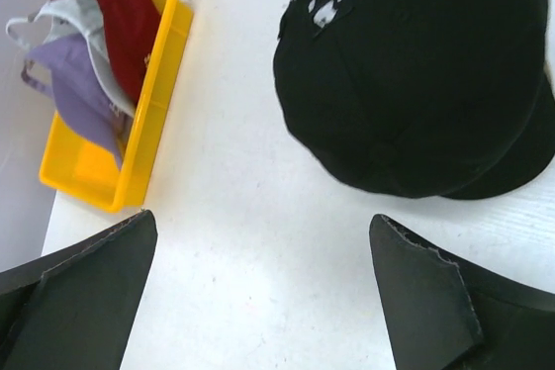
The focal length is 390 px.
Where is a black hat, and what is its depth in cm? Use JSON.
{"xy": [413, 84], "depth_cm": 20.8}
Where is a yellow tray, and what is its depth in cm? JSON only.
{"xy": [76, 167], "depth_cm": 76.2}
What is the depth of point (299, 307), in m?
0.483
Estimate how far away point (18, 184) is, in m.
0.783
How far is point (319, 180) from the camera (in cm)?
49.4
